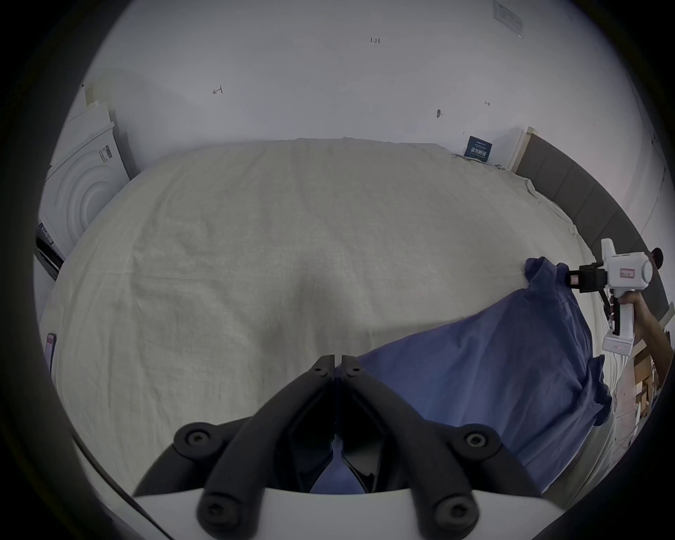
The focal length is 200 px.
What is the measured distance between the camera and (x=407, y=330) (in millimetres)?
217

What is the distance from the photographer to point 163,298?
21.0 centimetres

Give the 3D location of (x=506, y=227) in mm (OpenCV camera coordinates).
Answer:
(419, -107, 375)

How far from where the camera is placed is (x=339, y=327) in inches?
8.48

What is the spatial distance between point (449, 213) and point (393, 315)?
0.287m

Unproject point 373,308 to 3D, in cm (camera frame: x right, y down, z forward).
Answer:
(4.1, 4.5, 23.1)

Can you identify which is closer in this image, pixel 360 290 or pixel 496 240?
pixel 360 290

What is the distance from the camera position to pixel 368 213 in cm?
34.3

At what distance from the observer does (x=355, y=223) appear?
1.058 ft

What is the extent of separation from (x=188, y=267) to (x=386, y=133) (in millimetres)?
910

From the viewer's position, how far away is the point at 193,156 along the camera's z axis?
0.572 meters

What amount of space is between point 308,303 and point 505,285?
1.073 feet

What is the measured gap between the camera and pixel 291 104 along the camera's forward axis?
2.040 feet

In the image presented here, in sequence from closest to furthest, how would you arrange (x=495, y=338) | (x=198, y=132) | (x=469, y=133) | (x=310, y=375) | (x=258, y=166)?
(x=310, y=375) → (x=495, y=338) → (x=258, y=166) → (x=198, y=132) → (x=469, y=133)

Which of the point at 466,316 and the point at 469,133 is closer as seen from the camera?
the point at 466,316

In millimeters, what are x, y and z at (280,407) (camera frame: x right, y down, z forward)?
(-22, 52, 61)

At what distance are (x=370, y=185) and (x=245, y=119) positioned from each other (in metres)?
0.698

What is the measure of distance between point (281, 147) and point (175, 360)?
677 mm

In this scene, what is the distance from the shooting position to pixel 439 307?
238mm

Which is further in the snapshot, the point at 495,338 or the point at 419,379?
the point at 495,338

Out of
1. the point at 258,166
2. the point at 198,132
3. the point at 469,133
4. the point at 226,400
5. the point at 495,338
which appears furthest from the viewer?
the point at 469,133

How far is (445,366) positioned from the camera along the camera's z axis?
0.179m

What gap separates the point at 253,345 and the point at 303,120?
87.3 cm
